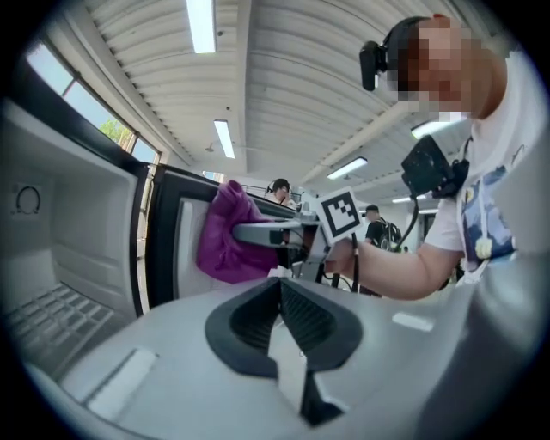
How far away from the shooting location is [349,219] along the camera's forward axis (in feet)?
0.542

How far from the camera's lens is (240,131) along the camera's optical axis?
1916mm

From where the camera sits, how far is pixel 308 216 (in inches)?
6.78

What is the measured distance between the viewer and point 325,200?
0.548ft

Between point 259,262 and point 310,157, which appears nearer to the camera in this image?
point 259,262

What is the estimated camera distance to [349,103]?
1.267 m

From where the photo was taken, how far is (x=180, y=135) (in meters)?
2.251

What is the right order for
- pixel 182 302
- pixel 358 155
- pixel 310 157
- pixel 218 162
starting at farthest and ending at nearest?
pixel 218 162
pixel 310 157
pixel 358 155
pixel 182 302

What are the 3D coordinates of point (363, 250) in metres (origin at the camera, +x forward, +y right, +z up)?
(0.201, 0.155, -0.061)

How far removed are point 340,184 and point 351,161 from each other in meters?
1.653

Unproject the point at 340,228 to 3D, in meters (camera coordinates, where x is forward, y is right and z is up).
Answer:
(0.162, 0.086, -0.016)

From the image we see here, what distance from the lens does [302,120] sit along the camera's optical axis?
179.2 centimetres

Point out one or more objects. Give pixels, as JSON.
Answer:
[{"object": "cloth", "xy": [224, 237]}]

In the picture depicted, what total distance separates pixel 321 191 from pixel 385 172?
6.635 ft

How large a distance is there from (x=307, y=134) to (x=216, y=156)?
8.298 feet

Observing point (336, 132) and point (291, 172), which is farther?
point (291, 172)

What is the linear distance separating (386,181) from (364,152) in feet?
4.649

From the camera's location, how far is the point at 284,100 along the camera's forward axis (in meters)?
1.423
